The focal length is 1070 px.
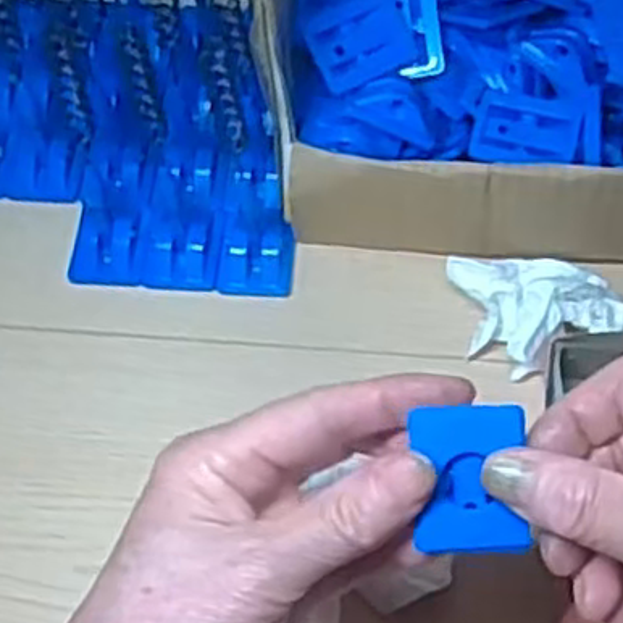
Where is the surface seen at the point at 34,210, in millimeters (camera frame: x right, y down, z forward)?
(-134, -48, 534)

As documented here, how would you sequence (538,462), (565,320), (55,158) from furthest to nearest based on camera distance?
1. (55,158)
2. (565,320)
3. (538,462)

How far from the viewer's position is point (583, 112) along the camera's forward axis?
1.540ft

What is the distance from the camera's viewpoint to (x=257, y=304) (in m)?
0.503

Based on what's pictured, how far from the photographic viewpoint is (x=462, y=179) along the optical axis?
1.504 ft

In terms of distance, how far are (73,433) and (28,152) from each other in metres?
0.152

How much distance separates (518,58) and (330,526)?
10.55 inches

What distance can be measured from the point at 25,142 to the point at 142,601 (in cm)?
29.8

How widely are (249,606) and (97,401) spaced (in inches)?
7.67

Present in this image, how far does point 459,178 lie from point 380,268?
0.067 meters

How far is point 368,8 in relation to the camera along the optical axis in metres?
0.487

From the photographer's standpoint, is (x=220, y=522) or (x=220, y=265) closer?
(x=220, y=522)

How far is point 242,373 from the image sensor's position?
1.594ft

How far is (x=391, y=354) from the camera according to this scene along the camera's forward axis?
0.487 m

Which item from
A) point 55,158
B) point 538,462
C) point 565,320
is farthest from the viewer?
point 55,158

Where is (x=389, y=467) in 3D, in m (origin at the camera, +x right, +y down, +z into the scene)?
(0.023, 0.046, 0.313)

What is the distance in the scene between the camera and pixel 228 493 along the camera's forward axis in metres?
0.329

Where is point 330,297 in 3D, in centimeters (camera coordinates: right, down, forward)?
(0.9, -0.6, 50.3)

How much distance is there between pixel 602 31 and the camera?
19.45 inches

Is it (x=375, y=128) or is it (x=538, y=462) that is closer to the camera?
(x=538, y=462)

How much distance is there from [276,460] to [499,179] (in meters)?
0.181

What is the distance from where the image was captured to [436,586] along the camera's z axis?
42.1cm
